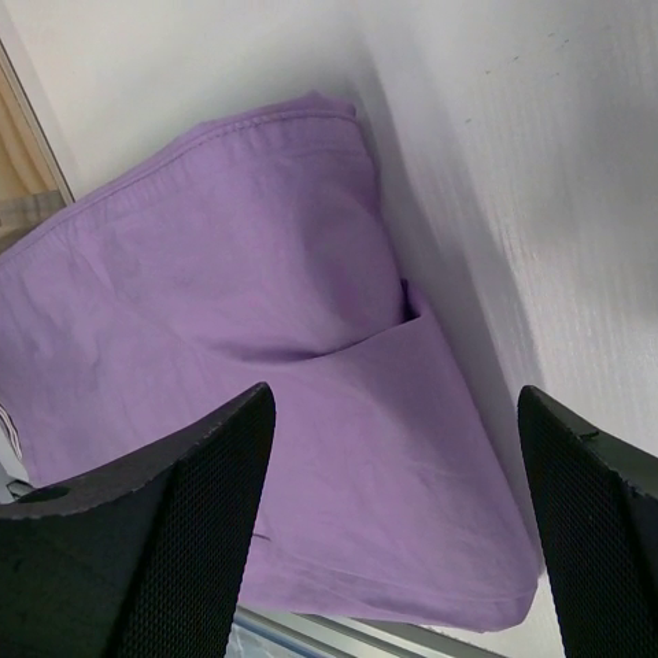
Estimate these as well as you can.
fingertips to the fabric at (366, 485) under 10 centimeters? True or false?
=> True.
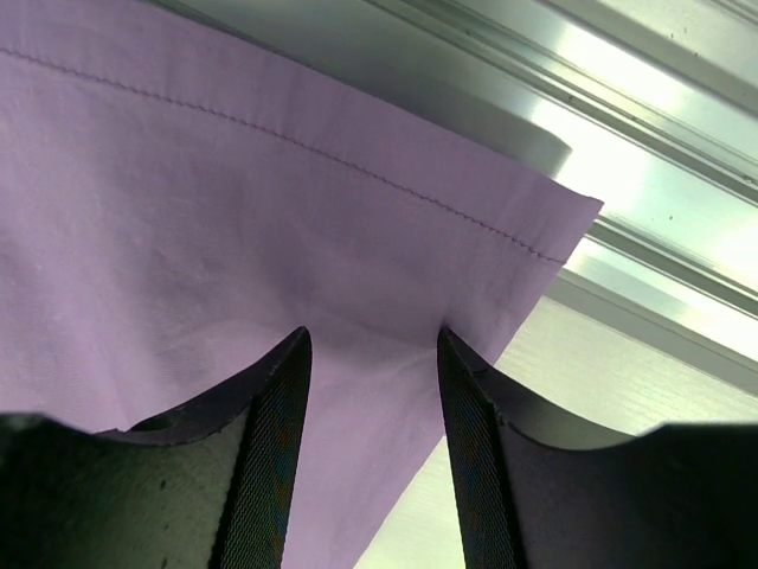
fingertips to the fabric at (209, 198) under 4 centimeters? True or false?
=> False.
